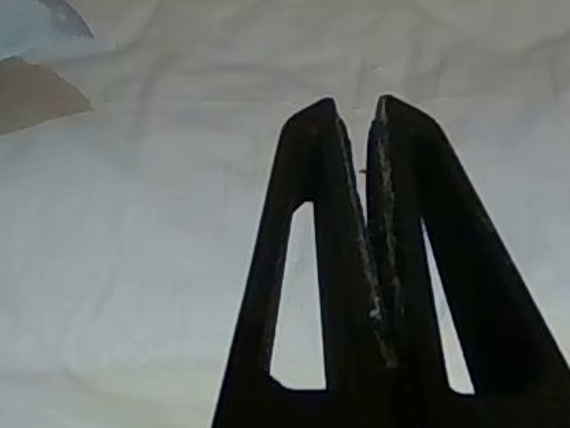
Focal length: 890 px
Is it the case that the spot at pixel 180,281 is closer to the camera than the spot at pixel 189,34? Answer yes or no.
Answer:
yes
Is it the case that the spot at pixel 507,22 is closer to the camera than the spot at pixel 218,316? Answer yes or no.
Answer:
no
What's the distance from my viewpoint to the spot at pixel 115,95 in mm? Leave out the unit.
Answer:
502
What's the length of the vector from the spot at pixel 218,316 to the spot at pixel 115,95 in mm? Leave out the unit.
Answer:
151
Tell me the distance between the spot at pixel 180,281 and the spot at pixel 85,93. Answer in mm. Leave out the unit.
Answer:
136
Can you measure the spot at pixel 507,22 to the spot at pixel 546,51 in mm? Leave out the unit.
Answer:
36
